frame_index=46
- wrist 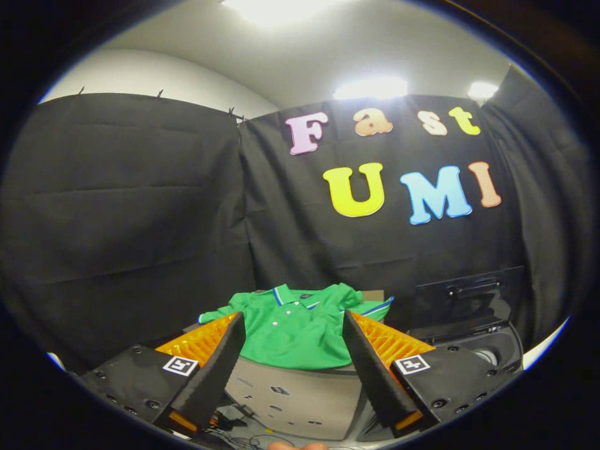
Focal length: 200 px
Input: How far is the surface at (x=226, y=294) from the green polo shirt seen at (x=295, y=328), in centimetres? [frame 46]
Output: 70.1 centimeters
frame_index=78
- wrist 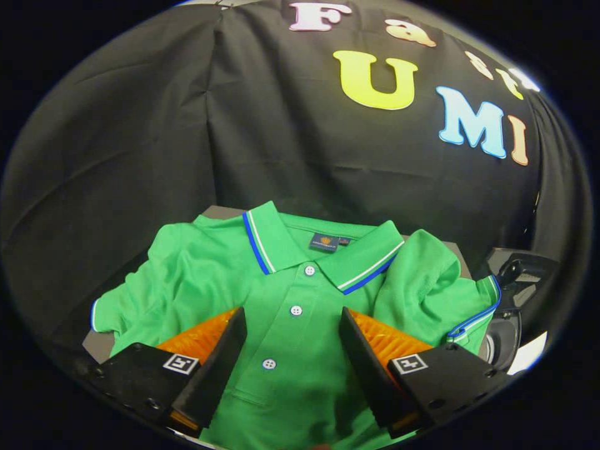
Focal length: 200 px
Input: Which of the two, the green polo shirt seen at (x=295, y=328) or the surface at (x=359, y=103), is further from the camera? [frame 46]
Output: the surface at (x=359, y=103)
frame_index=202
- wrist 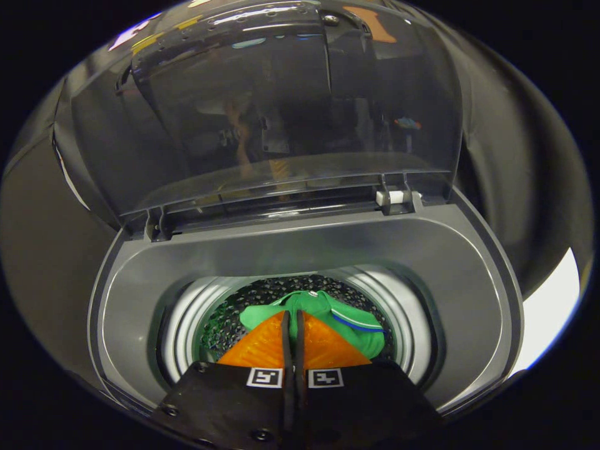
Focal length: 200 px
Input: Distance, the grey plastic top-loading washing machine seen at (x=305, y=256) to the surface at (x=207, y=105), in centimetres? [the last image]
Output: 16.7 centimeters
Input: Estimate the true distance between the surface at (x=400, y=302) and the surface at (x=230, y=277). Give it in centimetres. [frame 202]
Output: 17.8 centimeters
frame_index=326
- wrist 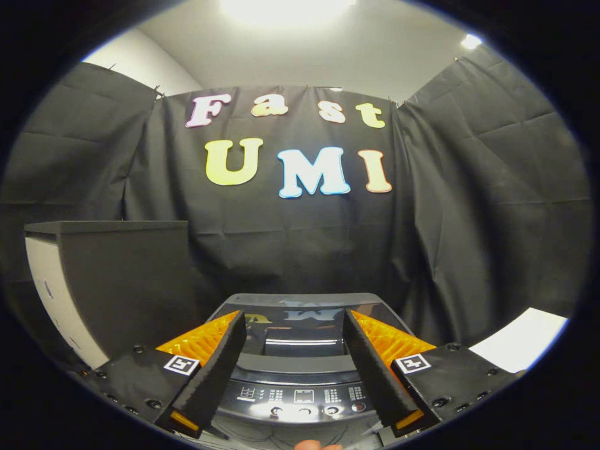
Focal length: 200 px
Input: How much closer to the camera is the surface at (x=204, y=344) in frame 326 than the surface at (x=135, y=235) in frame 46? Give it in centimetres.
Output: 49.4 centimeters
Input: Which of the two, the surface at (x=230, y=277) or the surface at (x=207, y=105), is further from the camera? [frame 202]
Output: the surface at (x=230, y=277)
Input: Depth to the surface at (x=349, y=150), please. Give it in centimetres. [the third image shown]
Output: 15.1 centimeters
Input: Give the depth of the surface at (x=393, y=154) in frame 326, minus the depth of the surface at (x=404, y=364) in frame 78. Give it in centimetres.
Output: 110.3 centimeters
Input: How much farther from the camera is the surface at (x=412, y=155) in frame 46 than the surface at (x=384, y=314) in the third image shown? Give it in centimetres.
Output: 78.7 centimeters
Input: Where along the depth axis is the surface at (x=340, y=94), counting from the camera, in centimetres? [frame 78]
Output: 56.8 centimeters
